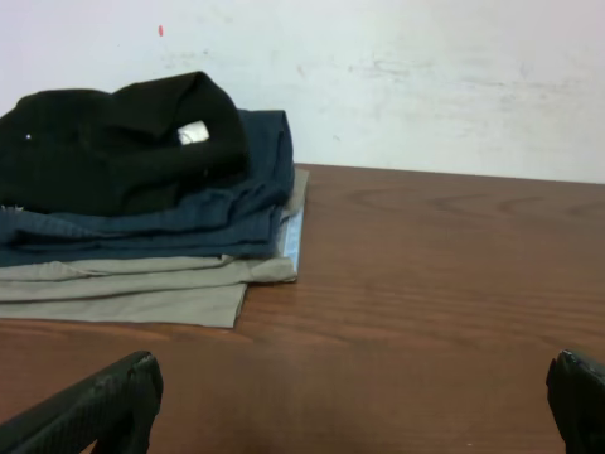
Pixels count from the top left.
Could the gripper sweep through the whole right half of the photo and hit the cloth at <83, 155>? no
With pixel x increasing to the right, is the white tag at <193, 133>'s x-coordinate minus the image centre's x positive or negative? negative
